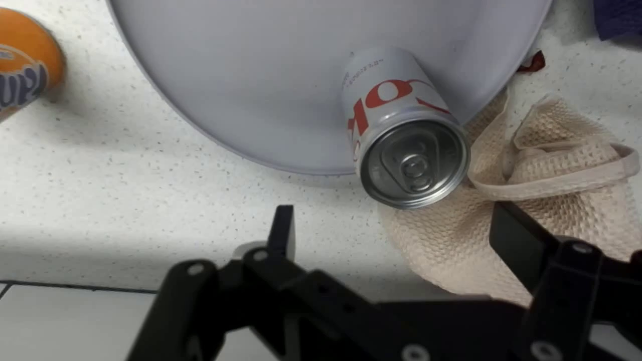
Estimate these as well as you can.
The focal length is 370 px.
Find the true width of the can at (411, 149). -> Roughly 5.1 cm
